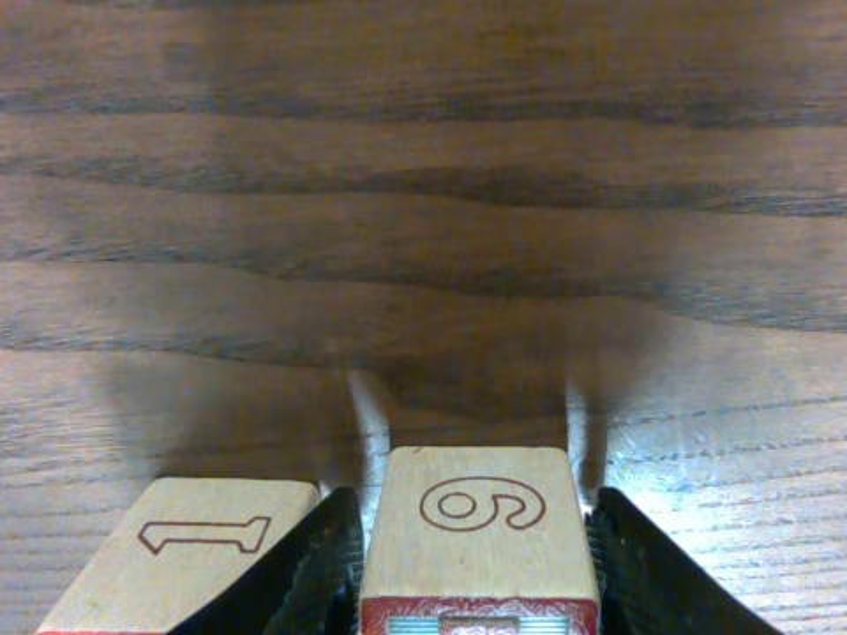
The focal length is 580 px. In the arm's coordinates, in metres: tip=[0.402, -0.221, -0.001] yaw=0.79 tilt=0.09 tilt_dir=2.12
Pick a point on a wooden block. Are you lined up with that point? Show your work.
Wooden block: pixel (479, 567)
Where the gripper would land: (464, 500)
Error right in the image: about 0.001 m
Error up in the image: about 0.011 m, ignoring height (the point only appears below the landing spot because of the viewpoint)
Image right, in the arm's axes = (cos(yaw), sin(yaw)) = (cos(0.79), sin(0.79)) = (0.704, 0.710)
Image up, in the arm's axes = (-sin(yaw), cos(yaw)) = (-0.710, 0.704)
Move = error right * image right + error up * image up = 0.001 * (0.704, 0.710) + 0.011 * (-0.710, 0.704) = (-0.007, 0.008) m
New position = tip + move = (0.402, -0.221) + (-0.007, 0.008) = (0.395, -0.213) m
Distance to move = sqrt((-0.007)^2 + 0.008^2) = 0.011 m
Lined up (within 0.02 m)? 0.011 < 0.02, so yes
